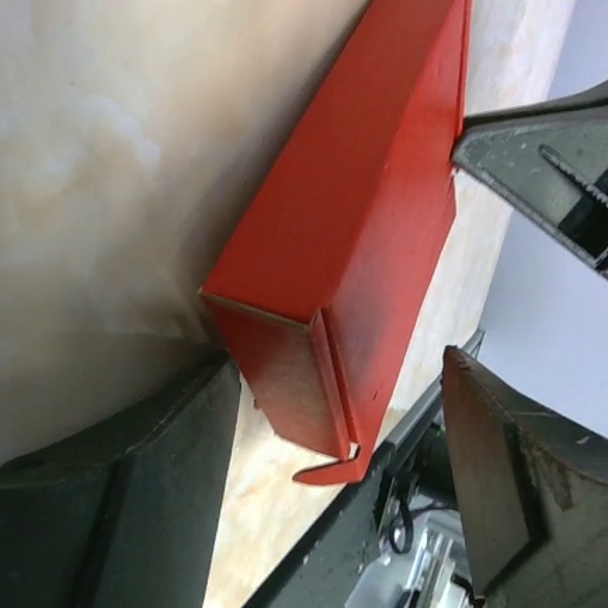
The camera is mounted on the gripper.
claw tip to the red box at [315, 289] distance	0.05 m.
